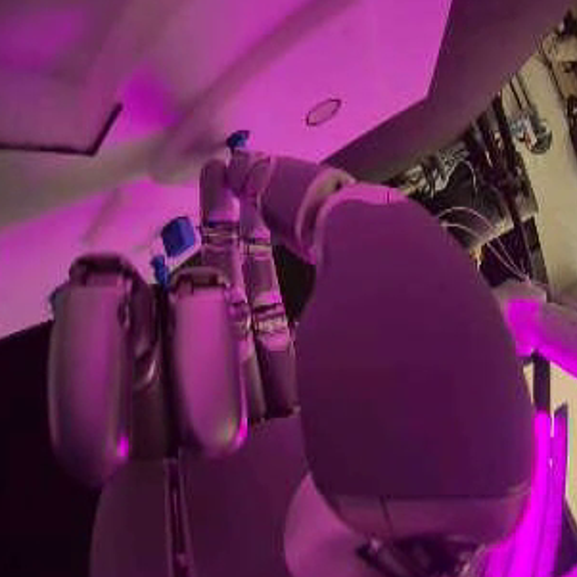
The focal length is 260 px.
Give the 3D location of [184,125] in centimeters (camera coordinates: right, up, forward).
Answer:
(-4.3, 5.2, 9.3)

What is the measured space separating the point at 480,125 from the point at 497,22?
447 mm

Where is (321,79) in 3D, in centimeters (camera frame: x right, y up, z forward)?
(1.4, 7.9, 10.4)

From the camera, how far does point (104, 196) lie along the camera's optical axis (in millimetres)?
105

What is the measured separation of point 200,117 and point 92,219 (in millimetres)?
79

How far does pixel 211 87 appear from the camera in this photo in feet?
0.264

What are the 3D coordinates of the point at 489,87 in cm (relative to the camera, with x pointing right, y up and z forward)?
(25.4, 20.3, 22.3)

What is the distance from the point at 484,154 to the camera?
1.579ft

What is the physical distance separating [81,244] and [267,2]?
149 mm

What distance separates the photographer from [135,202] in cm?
12.6

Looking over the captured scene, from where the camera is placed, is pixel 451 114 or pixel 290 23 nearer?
pixel 290 23

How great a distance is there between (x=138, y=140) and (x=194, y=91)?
0.028 m

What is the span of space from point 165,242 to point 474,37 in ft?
0.822

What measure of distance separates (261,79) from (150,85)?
0.137 feet

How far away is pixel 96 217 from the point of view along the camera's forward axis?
4.59 inches

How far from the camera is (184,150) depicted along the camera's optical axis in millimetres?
108

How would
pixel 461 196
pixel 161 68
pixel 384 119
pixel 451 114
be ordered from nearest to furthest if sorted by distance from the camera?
1. pixel 161 68
2. pixel 384 119
3. pixel 451 114
4. pixel 461 196

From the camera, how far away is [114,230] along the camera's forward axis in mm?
141

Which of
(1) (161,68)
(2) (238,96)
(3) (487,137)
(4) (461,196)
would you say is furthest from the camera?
(4) (461,196)

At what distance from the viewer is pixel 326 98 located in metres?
0.122

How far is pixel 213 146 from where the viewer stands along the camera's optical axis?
0.115 metres

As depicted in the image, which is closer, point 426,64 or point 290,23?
point 290,23
